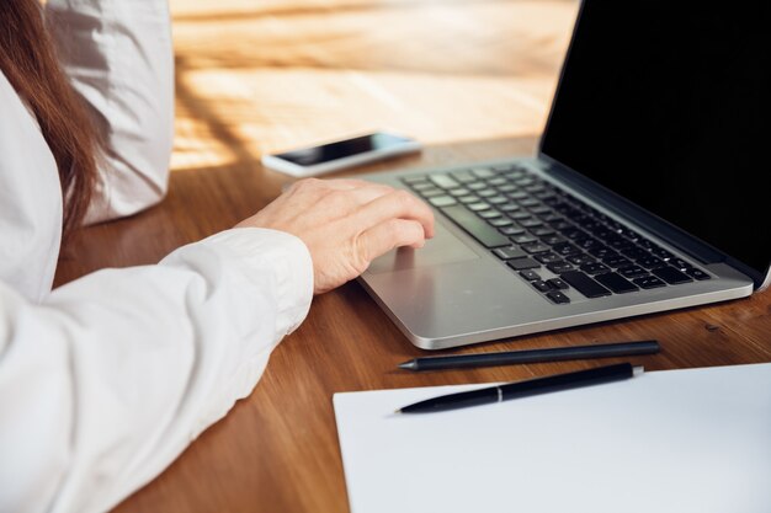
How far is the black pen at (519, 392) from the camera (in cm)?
61.6
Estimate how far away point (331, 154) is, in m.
1.138
